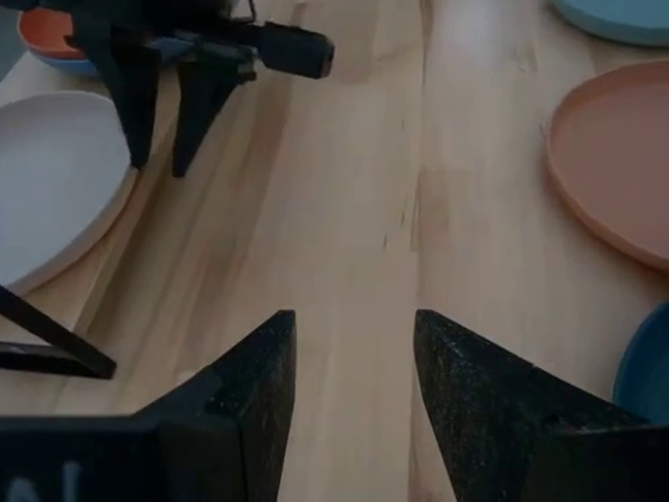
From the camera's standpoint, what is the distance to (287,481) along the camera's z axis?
0.702 ft

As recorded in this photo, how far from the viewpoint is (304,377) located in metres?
0.244

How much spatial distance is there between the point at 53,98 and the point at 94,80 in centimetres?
4.4

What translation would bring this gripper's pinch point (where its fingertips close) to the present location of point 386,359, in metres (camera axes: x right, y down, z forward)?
(0.021, 0.038, 0.135)

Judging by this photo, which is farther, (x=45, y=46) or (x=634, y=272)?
(x=45, y=46)

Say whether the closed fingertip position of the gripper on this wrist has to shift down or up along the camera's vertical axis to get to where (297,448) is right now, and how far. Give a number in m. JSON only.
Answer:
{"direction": "down", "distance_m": 0.078}

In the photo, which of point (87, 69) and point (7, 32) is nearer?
point (87, 69)

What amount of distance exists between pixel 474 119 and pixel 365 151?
86 millimetres

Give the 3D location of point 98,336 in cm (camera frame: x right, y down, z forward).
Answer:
(-14.6, 5.3, 27.2)

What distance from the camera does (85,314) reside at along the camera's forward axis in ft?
0.782

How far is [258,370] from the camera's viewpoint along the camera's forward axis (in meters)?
0.073

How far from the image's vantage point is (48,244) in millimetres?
259

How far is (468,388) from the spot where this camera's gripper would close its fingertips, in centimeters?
3.6

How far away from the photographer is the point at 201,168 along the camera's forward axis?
351mm

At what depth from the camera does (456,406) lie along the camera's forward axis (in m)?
0.083

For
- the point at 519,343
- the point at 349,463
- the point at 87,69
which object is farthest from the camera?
the point at 87,69

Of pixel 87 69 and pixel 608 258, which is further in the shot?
pixel 87 69

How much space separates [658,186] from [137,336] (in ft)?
1.105

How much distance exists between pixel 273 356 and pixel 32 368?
24.9 centimetres

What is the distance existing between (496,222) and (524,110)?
0.363ft

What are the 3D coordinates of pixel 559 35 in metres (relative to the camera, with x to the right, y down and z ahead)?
(0.193, -0.185, 0.392)

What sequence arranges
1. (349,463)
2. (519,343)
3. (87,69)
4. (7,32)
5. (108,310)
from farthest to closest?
(7,32) > (87,69) > (108,310) > (519,343) > (349,463)

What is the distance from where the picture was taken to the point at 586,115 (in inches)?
13.05

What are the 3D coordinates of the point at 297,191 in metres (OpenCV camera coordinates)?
(-0.027, -0.042, 0.324)

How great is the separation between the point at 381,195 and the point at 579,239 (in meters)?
0.124

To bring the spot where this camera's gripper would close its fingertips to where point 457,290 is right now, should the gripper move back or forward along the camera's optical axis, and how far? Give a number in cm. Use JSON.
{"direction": "forward", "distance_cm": 15.3}

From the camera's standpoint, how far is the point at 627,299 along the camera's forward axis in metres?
0.248
